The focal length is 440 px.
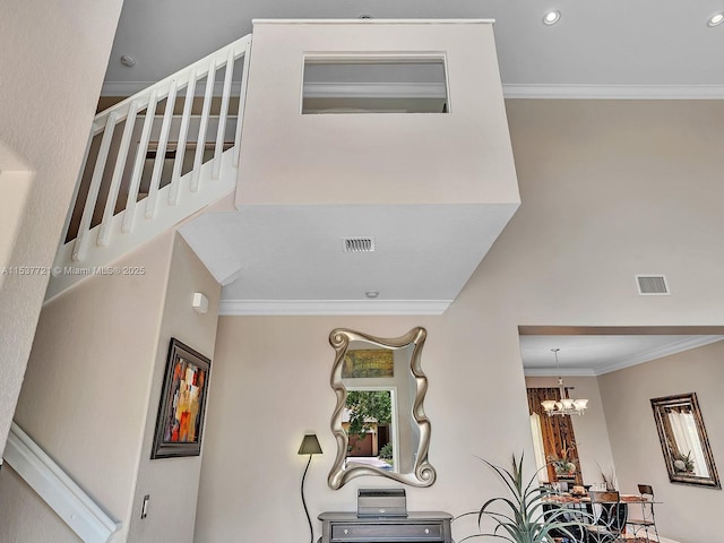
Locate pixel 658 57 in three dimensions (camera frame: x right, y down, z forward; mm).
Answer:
(2906, -2098, 4316)

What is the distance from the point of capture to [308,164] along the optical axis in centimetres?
267

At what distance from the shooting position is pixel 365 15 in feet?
12.6

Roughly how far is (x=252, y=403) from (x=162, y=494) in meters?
1.43

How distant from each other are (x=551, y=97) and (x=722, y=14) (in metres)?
1.47

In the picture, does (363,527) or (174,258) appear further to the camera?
(363,527)

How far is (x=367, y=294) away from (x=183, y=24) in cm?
288

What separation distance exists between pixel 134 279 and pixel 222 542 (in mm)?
2365

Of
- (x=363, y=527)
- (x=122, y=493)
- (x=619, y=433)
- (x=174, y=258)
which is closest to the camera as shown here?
(x=122, y=493)

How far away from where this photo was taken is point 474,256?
3.18m

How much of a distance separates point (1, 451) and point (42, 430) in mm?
865

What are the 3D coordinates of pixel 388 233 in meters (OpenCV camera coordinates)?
(0.17, -0.25, 2.86)

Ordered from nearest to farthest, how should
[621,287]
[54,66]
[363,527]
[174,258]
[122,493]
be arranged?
1. [54,66]
2. [122,493]
3. [174,258]
4. [363,527]
5. [621,287]

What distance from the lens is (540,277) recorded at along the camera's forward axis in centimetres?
414

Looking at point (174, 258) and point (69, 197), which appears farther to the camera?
point (174, 258)

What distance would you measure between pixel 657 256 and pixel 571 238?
0.81 meters

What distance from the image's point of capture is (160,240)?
8.36ft

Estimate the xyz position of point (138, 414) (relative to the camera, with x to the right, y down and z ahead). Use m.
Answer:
(-1.12, 0.72, 2.21)

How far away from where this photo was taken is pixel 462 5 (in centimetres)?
373

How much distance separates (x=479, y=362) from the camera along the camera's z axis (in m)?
3.96

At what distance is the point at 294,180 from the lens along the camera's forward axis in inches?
103

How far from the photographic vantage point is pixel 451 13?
12.5 ft

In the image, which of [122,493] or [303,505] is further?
[303,505]
